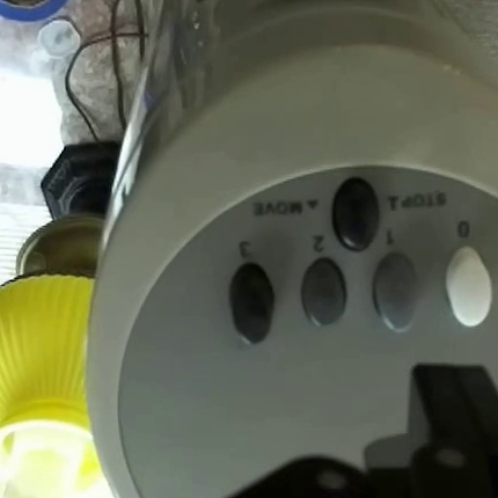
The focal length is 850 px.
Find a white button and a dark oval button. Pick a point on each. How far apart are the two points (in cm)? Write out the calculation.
White button: pixel (467, 277), depth ≈ 20.2 cm
Dark oval button: pixel (354, 205), depth ≈ 19.7 cm
Gap in the image plane ≈ 3.2 cm
Depth gap = 20.2 - 19.7 = 0.5 cm
Straight-line distance = sqrt(gap in the image plane^2 + depth gap^2) = sqrt(3.2^2 + 0.5^2) = 3.2 cm
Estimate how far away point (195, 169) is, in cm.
19.3
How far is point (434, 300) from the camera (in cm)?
20.8
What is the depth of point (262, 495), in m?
0.12
